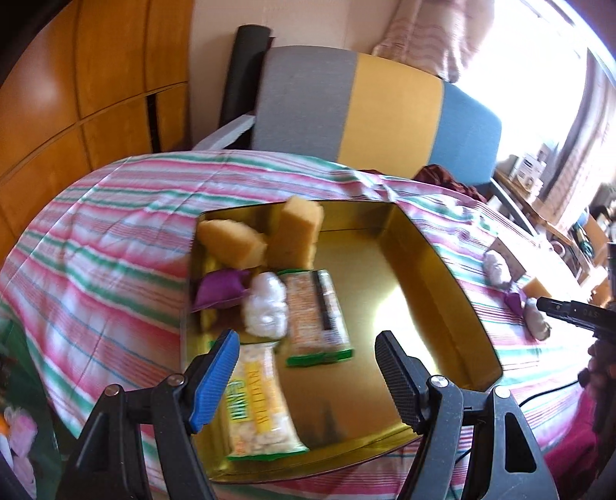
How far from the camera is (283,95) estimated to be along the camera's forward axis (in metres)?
0.768

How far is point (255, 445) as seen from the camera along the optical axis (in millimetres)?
135

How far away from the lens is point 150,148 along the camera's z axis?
829 mm

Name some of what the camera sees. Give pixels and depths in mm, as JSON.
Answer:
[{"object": "chair", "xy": [385, 103], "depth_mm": 734}, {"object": "bedspread", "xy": [116, 238], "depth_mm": 284}, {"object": "wad", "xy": [266, 308], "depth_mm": 203}, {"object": "pouch", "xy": [220, 290], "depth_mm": 213}, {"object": "tin", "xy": [443, 261], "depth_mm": 248}]

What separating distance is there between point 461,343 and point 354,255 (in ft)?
0.594

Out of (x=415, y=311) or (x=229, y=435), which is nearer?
(x=229, y=435)

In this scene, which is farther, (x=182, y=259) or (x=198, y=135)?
(x=198, y=135)

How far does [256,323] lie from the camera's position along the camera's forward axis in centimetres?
19.5

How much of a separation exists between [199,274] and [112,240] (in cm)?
21.2

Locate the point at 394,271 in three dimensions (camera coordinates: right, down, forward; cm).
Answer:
(11.9, 0.4, 30.3)

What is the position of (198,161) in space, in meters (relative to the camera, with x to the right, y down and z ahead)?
(-0.240, -0.240, 0.452)

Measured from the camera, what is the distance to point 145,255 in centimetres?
27.2

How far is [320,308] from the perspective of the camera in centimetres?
22.4

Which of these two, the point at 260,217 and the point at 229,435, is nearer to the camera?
the point at 229,435

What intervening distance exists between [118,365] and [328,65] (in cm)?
107.5

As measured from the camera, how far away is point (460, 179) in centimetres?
85.8

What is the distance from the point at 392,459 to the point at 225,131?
890 mm

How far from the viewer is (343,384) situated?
200 mm
